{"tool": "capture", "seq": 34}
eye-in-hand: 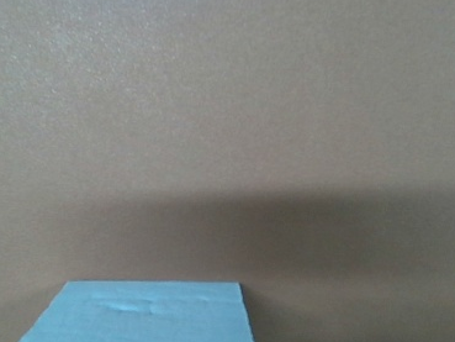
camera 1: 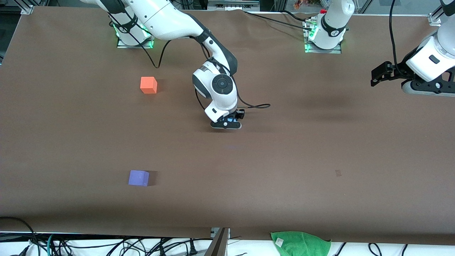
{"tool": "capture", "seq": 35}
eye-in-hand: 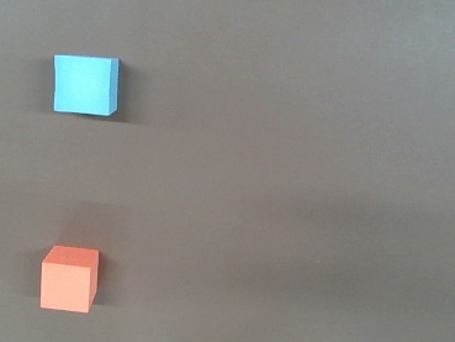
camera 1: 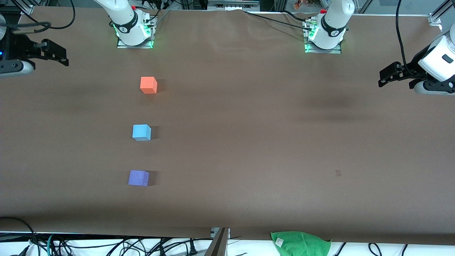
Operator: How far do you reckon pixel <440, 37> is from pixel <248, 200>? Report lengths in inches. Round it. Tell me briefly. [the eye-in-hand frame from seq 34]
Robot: Somewhere around 3 inches.
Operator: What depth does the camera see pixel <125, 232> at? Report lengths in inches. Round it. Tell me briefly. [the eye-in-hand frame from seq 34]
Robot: 7 inches.
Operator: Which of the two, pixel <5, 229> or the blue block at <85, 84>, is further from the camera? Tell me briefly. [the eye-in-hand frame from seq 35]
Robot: I think pixel <5, 229>.
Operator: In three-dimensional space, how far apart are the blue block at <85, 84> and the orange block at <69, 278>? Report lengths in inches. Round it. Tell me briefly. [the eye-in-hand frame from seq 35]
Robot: My estimate is 9 inches.
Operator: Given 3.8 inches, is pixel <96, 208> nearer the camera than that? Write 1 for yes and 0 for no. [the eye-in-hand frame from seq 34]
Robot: 0
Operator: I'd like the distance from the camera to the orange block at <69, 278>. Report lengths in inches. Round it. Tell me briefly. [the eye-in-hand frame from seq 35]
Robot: About 22 inches from the camera.
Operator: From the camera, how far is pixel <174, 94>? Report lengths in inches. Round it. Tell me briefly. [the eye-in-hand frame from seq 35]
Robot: 23 inches.
